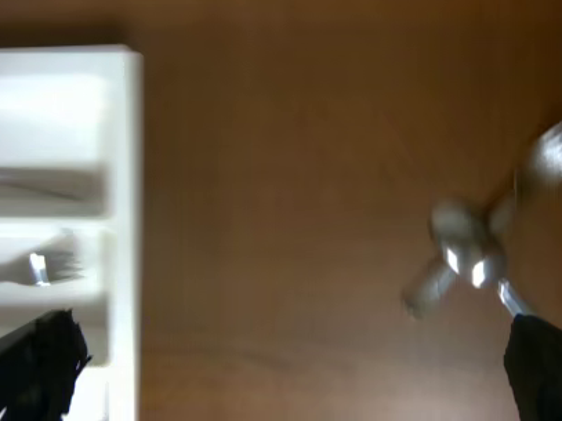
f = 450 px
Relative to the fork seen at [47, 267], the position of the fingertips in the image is lower.
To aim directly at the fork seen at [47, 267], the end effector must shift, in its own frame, down.
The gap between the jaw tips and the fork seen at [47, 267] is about 32.2 centimeters.
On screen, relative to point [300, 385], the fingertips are higher.
